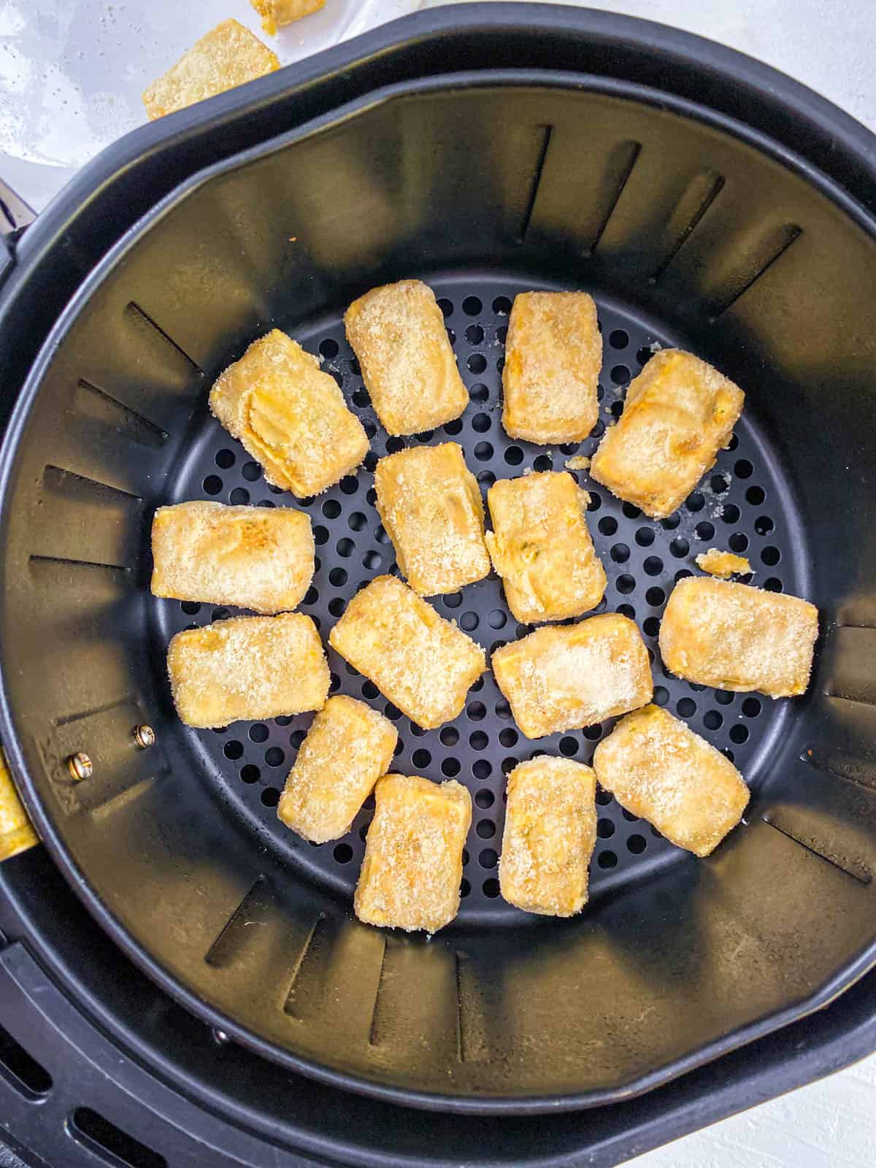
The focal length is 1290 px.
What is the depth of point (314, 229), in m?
0.341
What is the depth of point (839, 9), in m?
0.399
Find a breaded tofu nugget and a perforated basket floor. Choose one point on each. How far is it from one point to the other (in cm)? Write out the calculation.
Breaded tofu nugget: pixel (667, 432), depth ≈ 35.3 cm
Perforated basket floor: pixel (482, 605), depth ≈ 37.3 cm
Difference in the image plane ≈ 6.9 cm
Depth difference = 37.3 - 35.3 = 2.0 cm
Distance = sqrt(difference in the image plane^2 + depth difference^2) = sqrt(6.9^2 + 2.0^2) = 7.2 cm
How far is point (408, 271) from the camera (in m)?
0.369
